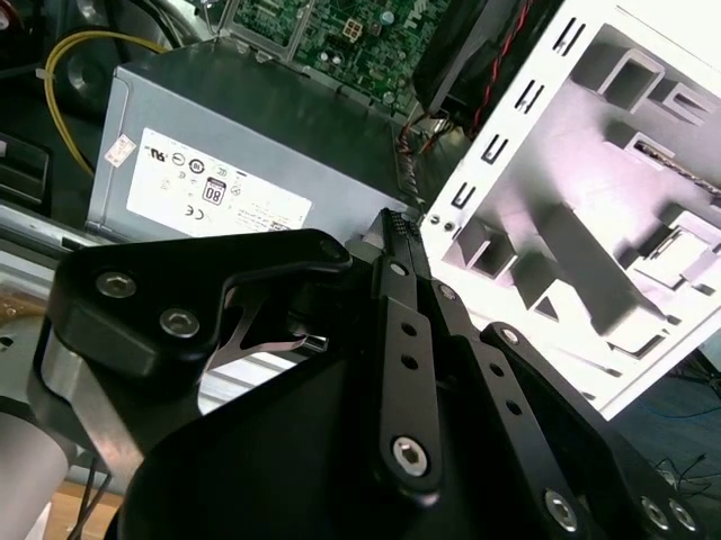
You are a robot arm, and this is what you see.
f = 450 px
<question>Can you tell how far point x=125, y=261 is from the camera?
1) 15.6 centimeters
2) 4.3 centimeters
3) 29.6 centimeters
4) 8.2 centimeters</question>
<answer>4</answer>
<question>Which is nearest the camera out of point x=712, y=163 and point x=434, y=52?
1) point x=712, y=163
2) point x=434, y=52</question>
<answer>2</answer>
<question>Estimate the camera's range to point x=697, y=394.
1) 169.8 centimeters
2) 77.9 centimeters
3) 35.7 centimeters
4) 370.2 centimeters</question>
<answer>1</answer>
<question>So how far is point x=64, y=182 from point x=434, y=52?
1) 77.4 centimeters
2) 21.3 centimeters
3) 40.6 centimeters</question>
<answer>2</answer>
